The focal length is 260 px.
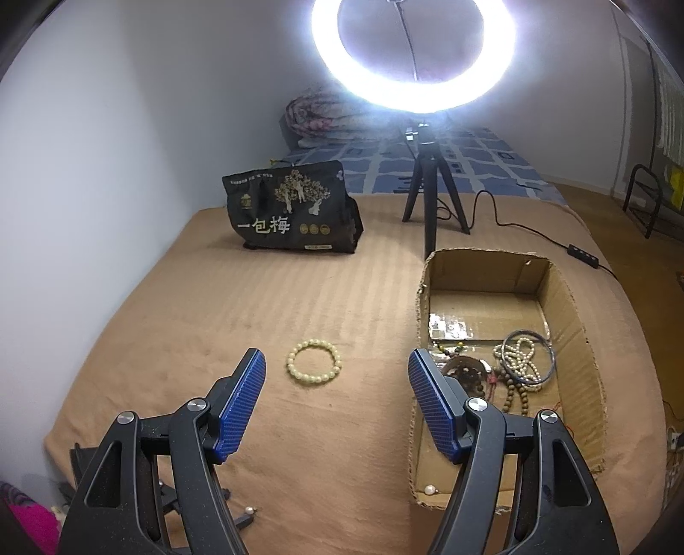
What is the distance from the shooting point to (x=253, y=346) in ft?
1.034

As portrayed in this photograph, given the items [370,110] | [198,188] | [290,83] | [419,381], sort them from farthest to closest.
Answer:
[290,83] > [370,110] > [198,188] > [419,381]

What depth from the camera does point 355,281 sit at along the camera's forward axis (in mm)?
370

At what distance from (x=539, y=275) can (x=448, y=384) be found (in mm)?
278

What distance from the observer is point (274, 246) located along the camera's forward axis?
460 millimetres

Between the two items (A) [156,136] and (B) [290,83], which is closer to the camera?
(A) [156,136]

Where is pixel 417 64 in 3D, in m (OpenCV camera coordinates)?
(0.102, -0.277, 0.233)

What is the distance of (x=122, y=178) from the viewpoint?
1.341 ft

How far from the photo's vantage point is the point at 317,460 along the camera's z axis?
20.2 cm

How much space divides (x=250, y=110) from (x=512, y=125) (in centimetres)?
141.0

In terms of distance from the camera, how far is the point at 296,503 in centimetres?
17.2

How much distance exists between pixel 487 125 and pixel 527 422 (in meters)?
1.650

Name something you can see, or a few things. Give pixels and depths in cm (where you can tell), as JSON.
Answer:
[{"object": "pearl earring", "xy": [249, 510]}, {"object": "lit ring light", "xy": [412, 55]}, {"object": "small tripod", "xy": [431, 200], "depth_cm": 34.3}, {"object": "cardboard box", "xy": [568, 301]}, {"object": "bead bracelet", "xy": [314, 361]}]

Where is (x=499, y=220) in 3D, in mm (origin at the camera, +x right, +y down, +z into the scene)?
(310, -121, 423)

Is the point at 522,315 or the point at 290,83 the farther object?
the point at 290,83

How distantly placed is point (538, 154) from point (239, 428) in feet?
6.140

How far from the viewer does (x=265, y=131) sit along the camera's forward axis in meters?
0.921

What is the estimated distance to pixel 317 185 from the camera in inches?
14.72
